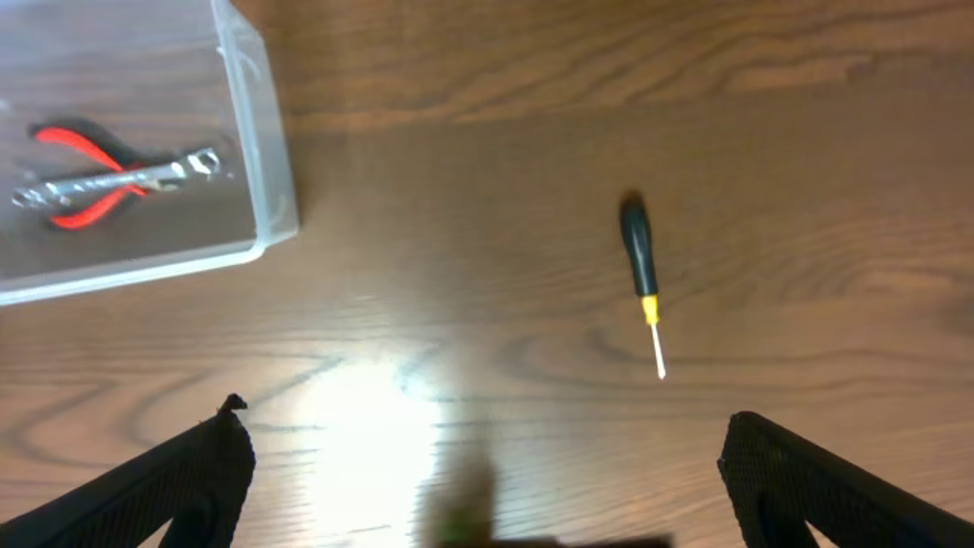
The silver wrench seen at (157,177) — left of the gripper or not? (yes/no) Yes.
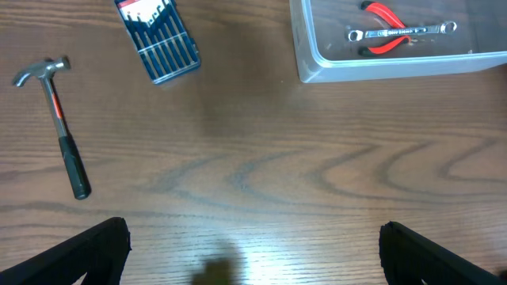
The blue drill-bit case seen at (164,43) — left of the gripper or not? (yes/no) Yes.
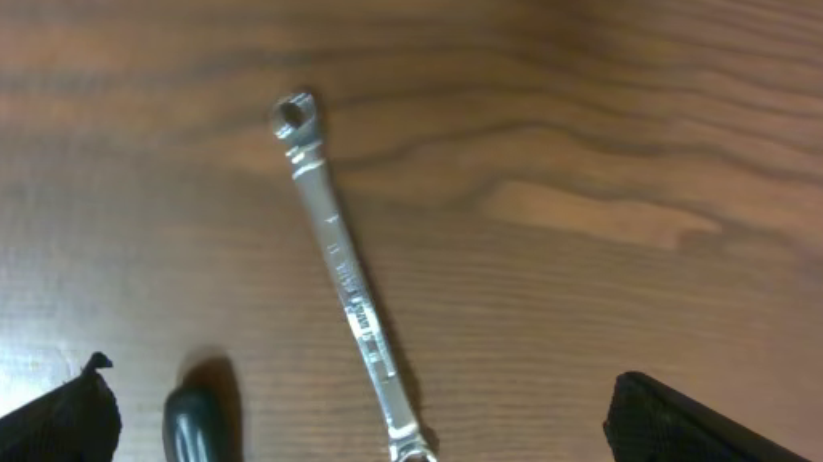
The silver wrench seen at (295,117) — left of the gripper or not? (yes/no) Yes.
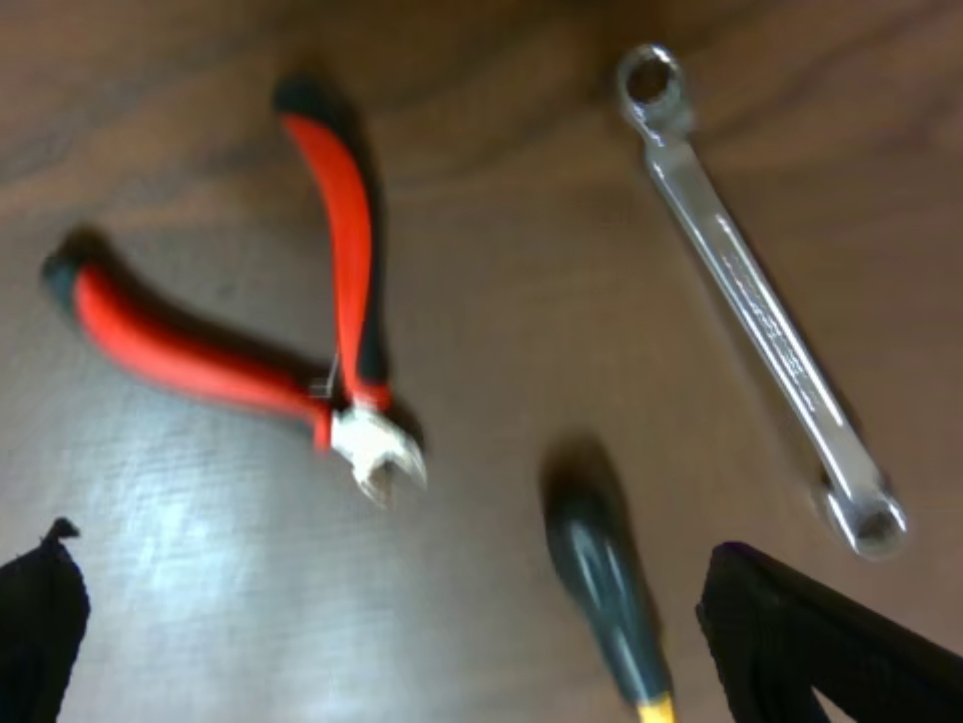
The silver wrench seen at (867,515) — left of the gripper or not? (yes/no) No.
